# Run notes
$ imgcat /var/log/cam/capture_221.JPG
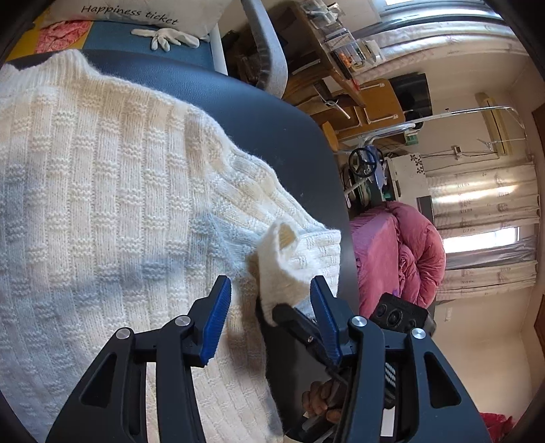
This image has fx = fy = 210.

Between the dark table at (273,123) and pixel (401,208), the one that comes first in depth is the dark table at (273,123).
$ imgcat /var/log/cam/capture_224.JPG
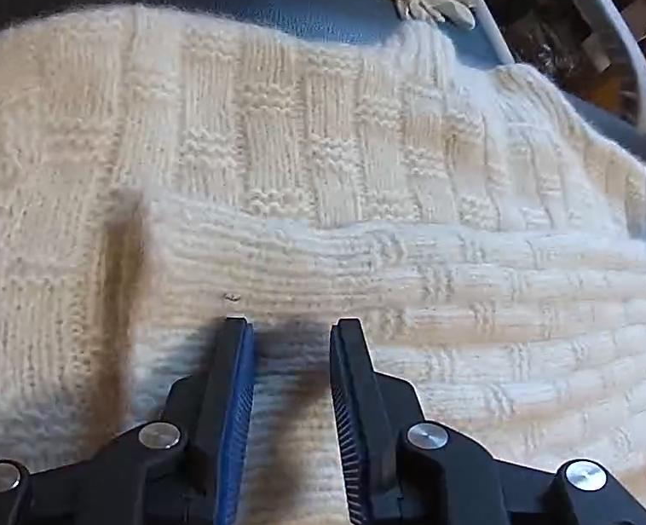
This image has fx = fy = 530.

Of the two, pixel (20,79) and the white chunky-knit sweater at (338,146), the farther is the white chunky-knit sweater at (338,146).
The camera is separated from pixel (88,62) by 120 millimetres.
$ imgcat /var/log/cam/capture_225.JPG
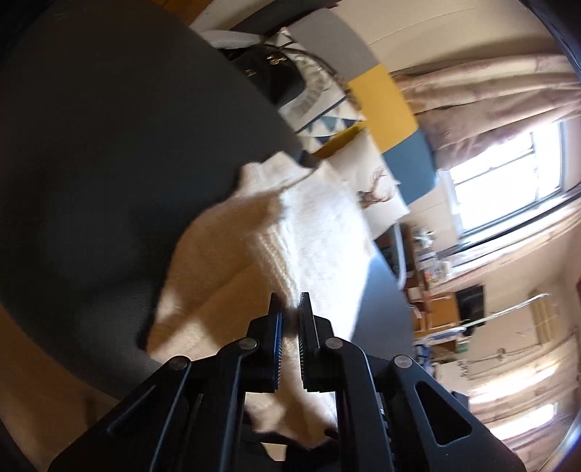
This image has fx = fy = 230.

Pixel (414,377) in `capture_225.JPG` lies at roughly 55 millimetres from the camera.
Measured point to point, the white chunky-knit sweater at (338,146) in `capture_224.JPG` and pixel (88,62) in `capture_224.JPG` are 80 millimetres apart.
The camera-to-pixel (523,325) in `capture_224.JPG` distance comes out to 174 millimetres.
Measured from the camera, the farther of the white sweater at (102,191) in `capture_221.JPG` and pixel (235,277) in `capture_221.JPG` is pixel (235,277) in `capture_221.JPG`.
